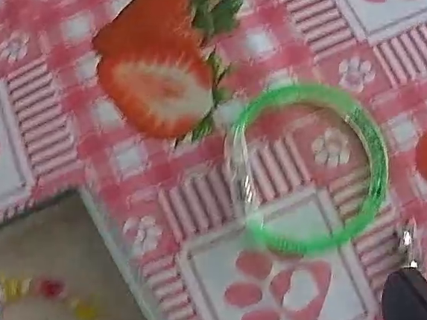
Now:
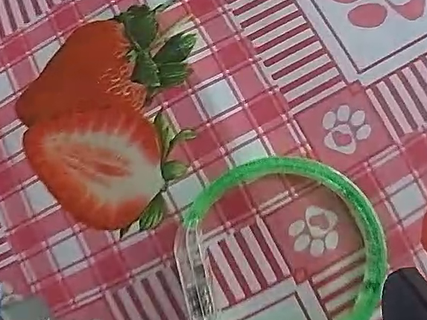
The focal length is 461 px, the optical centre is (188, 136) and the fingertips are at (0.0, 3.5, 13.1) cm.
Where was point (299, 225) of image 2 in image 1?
[319, 143]
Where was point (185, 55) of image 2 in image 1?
[234, 12]
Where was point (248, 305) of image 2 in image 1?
[276, 204]
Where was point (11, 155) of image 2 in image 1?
[85, 79]
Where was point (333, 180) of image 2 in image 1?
[346, 112]
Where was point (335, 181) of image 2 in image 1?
[348, 112]
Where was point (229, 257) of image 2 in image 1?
[263, 163]
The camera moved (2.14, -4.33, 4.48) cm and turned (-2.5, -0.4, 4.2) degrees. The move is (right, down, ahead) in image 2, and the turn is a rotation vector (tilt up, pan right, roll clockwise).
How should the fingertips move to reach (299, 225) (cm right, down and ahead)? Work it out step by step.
Same point in image 1: (319, 143)
Lens distortion: small
Corrected for the turn = (319, 143) rotated by (2.5, 0.4, -4.2) degrees = (322, 113)
Disparity in y = 113 − 225 = -112 px
Pixels from centre = 113 − 136 = -23 px
Depth = (focal length × move down − pixels from centre × move ahead) / disparity = (461 × (-4.33) − (-23) × 4.48) / (-112) = (-1996.13 − (-103.04)) / (-112) = -1893.09 / (-112) = 16.9 cm
Right of the camera ≈ 4.2 cm
Down from the camera ≈ 3.4 cm
From the fingertips = (right, down, depth) − fingertips = (4.2, 3.4, 16.9) − (0.0, 3.5, 13.1) = (4.2, -0.1, 3.8) cm
Between the fingers? no
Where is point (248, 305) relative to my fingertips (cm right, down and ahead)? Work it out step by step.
Same point in image 1: (276, 204)
Lens distortion: large, but it mostly cancels out here
Corrected for the turn = (276, 204) rotated by (2.5, 0.4, -4.2) degrees = (283, 177)
Disparity in y = 177 − 305 = -128 px
Pixels from centre = 177 − 136 = 41 px
Depth = (focal length × move down − pixels from centre × move ahead) / disparity = (461 × (-4.33) − 41 × 4.48) / (-128) = (-1996.13 − 183.68) / (-128) = -2179.81 / (-128) = 17.0 cm
Right of the camera ≈ 2.3 cm
Down from the camera ≈ 6.6 cm
From the fingertips = (right, down, depth) − fingertips = (2.3, 6.6, 17.0) − (0.0, 3.5, 13.1) = (2.3, 3.1, 3.9) cm
Between the fingers? no
